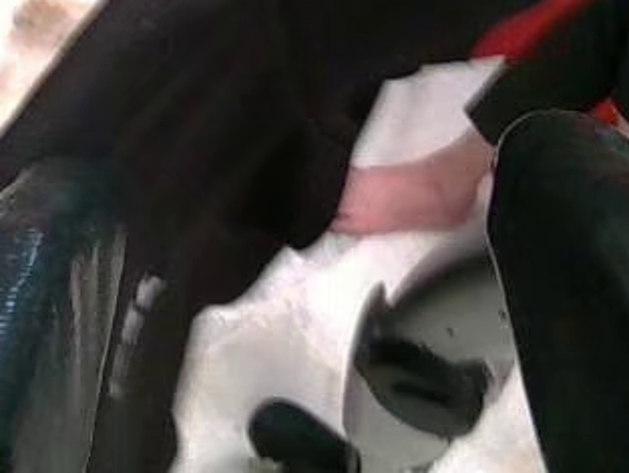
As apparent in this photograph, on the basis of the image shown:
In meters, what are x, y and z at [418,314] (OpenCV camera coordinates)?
(0.061, 0.045, 0.491)

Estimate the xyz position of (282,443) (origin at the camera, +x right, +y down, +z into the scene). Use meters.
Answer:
(-0.033, 0.205, 0.834)

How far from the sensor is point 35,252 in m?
0.070

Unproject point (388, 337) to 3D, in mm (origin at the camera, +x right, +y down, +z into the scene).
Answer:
(46, 62, 522)

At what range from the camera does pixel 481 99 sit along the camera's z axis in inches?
34.75

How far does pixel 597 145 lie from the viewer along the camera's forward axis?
0.291 feet

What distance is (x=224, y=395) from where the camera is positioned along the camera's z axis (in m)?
0.873

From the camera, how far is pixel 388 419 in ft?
1.837

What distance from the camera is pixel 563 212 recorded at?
0.084m

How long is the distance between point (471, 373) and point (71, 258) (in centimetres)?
44.7

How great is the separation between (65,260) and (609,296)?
0.157 ft

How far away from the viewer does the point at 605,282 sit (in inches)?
2.88

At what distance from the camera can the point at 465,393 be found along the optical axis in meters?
0.511

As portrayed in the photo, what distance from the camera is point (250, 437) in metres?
0.857
